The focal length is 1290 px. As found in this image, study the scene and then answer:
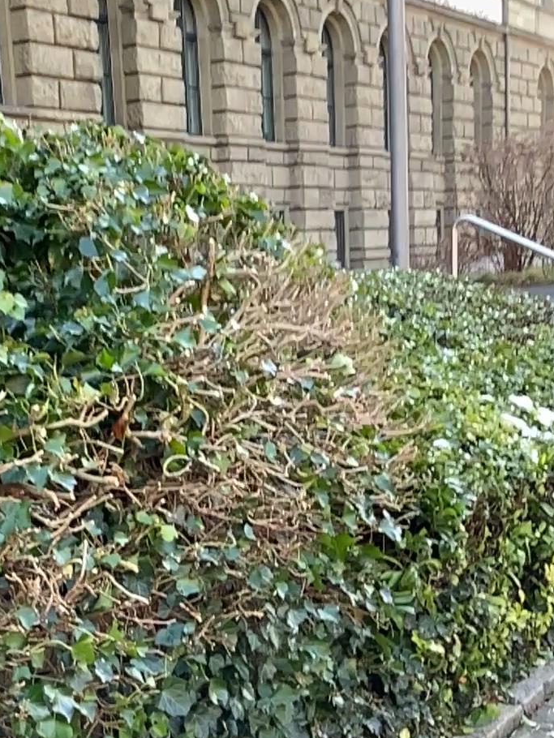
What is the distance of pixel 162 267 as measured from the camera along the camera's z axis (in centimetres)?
339

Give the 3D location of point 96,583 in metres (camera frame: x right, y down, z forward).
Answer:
(-0.38, 0.45, 2.66)

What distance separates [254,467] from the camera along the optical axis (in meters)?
3.21

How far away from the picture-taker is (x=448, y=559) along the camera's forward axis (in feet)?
14.2

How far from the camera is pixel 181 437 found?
10.0 ft

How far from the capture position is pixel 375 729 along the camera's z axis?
3770mm

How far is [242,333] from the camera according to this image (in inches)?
138

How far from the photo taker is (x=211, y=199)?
13.8 feet

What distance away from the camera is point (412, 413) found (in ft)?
14.4

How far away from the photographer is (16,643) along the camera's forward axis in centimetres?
239
